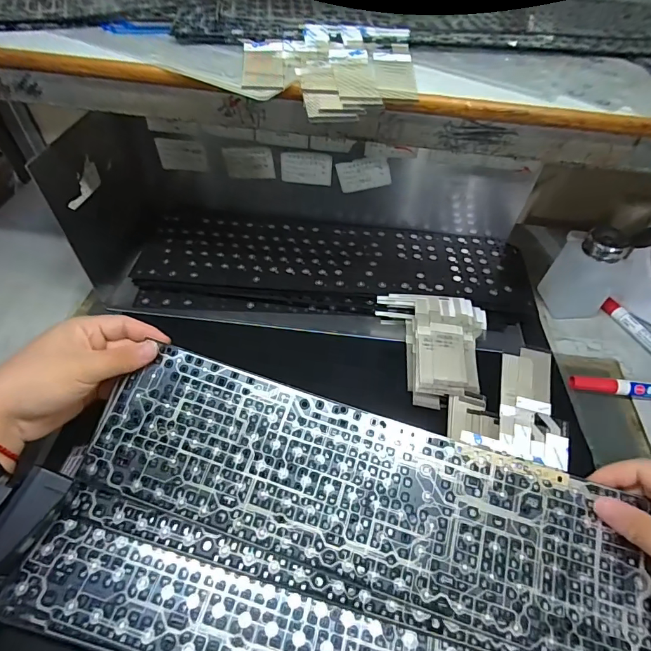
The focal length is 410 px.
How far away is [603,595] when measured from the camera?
28.9cm

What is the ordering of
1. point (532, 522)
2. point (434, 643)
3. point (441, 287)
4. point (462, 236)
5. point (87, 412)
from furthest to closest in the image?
point (462, 236), point (441, 287), point (87, 412), point (532, 522), point (434, 643)

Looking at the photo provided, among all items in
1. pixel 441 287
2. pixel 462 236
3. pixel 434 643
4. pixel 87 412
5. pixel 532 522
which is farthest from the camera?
pixel 462 236

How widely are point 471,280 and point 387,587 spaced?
0.327 metres

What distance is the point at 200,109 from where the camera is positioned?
11.63 inches

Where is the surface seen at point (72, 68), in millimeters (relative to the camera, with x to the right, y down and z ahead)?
(-174, -176, 284)

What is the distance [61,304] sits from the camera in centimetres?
48.0

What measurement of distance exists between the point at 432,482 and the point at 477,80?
0.968 feet

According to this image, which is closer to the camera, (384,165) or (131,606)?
(131,606)

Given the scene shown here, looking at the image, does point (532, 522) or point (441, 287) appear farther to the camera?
point (441, 287)

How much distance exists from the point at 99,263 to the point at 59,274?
0.310 ft

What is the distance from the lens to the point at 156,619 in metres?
0.275

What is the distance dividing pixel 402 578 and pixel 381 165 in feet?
1.353

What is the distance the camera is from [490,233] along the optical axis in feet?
1.789

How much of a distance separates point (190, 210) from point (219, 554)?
423 mm

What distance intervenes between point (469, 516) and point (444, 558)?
36mm

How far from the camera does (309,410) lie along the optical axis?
0.347 metres

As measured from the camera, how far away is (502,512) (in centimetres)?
31.3

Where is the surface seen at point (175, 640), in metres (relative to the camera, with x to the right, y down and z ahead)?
(-0.097, 0.204, 0.268)

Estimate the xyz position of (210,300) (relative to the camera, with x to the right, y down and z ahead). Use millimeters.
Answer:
(-132, -29, 477)

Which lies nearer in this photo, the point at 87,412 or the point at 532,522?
the point at 532,522

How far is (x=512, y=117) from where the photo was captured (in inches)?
10.58

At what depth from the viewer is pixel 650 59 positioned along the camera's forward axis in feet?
1.064
